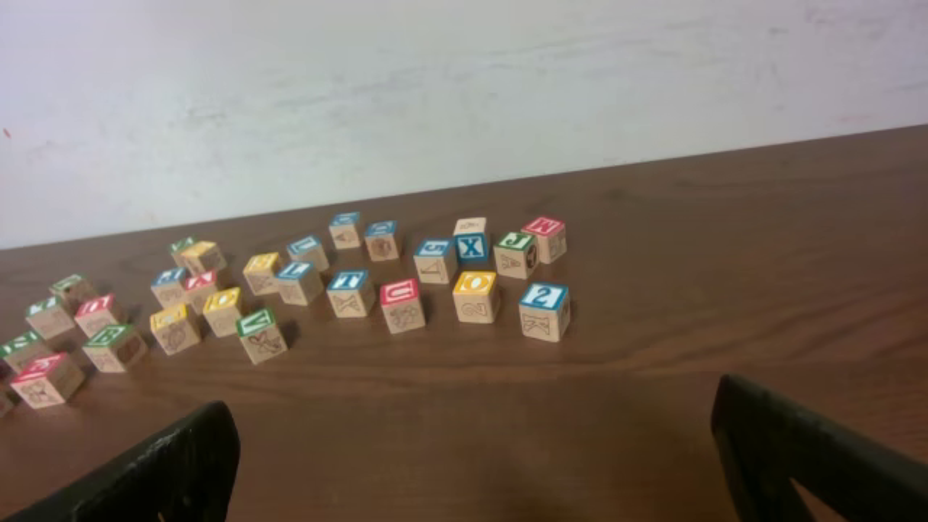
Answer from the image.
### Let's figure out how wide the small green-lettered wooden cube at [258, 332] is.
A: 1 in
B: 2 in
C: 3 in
A: 1 in

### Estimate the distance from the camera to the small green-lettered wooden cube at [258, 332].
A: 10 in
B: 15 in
B: 15 in

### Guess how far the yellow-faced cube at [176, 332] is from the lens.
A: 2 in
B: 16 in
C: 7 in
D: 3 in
B: 16 in

